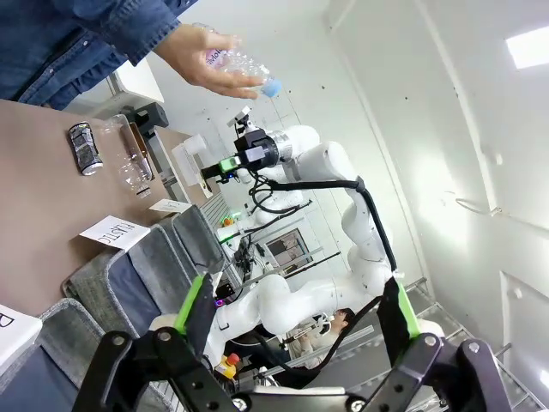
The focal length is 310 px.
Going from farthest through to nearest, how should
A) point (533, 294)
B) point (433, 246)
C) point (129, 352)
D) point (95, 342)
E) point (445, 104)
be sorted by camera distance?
1. point (433, 246)
2. point (445, 104)
3. point (533, 294)
4. point (95, 342)
5. point (129, 352)

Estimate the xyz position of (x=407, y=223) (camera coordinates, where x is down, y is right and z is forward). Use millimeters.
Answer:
(177, 1819, 4006)

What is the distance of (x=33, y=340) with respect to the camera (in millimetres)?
236

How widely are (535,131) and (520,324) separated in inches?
68.65

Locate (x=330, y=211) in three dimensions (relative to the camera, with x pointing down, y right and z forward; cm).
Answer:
(1.2, 72.2, 394.7)

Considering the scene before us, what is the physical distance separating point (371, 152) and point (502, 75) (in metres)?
2.350

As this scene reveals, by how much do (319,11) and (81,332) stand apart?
165.53 inches

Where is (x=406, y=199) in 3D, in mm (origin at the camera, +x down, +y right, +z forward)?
(-147, 1745, 3873)

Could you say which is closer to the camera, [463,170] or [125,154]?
[125,154]

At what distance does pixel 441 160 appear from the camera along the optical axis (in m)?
2.759

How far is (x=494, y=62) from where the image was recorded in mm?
1580

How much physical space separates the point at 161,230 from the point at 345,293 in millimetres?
560

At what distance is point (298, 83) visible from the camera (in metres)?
3.772

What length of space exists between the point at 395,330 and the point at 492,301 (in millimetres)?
3296

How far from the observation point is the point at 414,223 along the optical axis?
3.858m

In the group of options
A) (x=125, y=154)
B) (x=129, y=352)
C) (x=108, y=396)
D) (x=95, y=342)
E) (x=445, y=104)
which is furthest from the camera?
(x=445, y=104)

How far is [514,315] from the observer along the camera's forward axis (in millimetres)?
2149

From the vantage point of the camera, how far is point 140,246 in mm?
657

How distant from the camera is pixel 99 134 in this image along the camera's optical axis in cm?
73.6

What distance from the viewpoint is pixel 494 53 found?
60.67 inches

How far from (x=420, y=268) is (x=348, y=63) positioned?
3.030m

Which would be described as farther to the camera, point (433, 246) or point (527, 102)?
point (433, 246)

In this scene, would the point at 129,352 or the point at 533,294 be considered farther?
the point at 533,294
